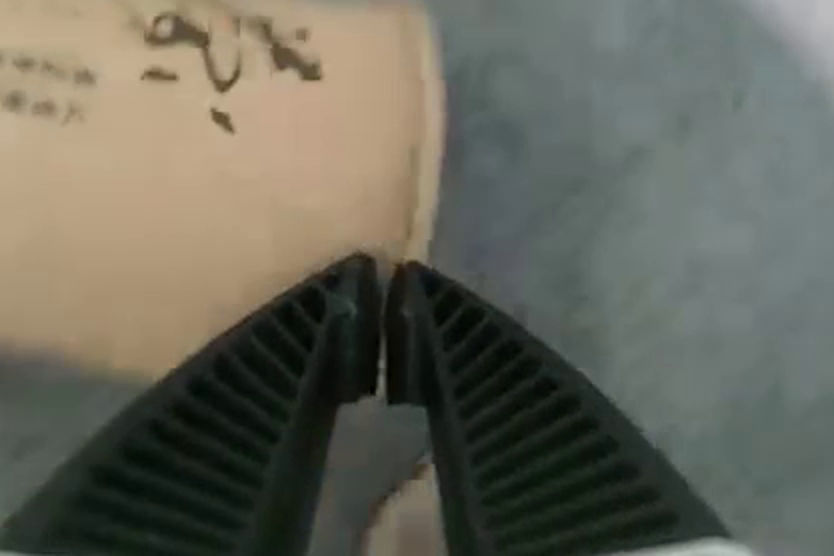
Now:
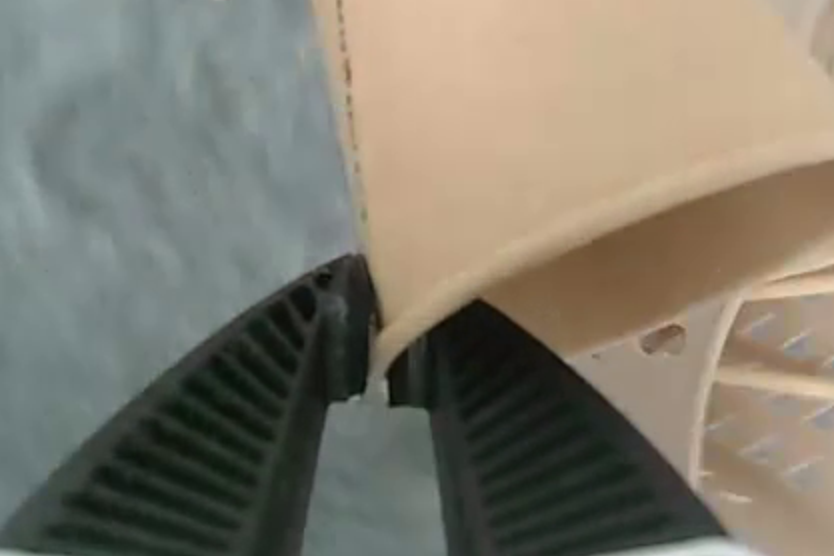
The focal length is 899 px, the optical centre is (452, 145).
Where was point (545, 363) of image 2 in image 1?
on the gripper
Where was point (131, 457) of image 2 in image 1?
on the gripper
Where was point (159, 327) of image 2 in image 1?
out of view
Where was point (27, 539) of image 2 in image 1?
on the gripper
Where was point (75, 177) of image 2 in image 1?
out of view
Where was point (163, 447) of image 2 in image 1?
on the gripper
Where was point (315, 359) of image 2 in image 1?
on the gripper
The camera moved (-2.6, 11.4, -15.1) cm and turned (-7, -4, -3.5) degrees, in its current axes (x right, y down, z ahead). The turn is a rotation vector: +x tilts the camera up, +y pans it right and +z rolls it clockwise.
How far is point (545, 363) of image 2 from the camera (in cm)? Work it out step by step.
In image 1: it moves with the camera, so can't triangulate
Depth ≈ 10.9 cm
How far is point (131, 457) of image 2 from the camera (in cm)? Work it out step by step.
In image 1: it moves with the camera, so can't triangulate
Depth ≈ 9.0 cm
